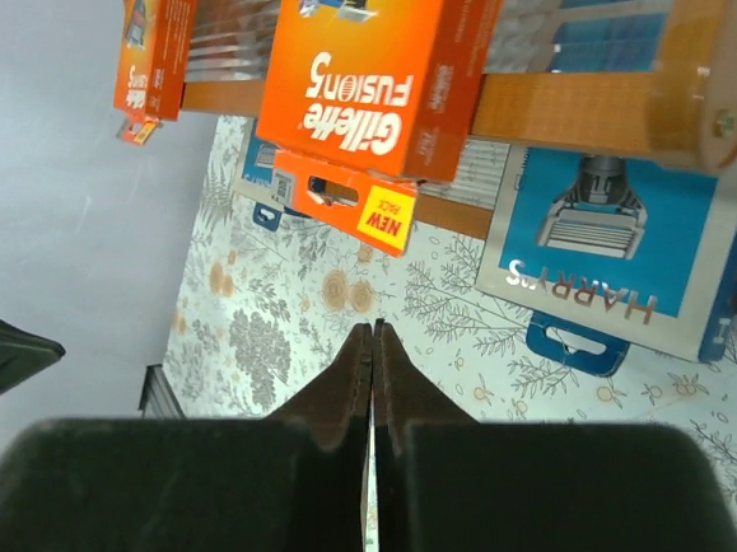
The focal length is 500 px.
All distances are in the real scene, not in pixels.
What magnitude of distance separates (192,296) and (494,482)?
2.546 feet

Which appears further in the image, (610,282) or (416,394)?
(610,282)

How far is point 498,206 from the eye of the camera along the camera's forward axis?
0.26m

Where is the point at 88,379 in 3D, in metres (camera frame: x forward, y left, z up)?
(0.826, 0.460, -0.170)

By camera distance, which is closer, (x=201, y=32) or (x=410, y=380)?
(x=410, y=380)

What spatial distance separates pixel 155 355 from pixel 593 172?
2.701ft

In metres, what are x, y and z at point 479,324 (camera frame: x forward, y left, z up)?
(0.348, -0.077, -0.034)

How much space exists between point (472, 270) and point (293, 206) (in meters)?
0.18

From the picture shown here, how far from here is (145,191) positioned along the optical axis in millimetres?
744

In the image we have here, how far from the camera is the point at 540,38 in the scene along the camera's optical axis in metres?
0.14

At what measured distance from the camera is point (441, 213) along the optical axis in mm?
346

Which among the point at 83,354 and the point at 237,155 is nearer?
the point at 237,155

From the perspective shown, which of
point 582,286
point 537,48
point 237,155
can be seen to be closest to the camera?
point 537,48

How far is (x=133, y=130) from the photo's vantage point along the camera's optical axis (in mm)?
396

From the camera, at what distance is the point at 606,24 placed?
131 mm

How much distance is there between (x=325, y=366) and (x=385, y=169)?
35.8 cm

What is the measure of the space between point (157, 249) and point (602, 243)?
0.72 m

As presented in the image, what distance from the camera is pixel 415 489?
0.03 metres

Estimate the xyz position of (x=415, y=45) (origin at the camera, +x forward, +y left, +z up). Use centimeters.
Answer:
(14.5, -1.4, 6.8)

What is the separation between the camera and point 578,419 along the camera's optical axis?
28.9 cm

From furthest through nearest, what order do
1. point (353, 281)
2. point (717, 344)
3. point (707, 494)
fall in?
point (353, 281) > point (717, 344) > point (707, 494)

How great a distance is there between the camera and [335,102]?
6.95 inches

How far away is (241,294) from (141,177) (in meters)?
0.26
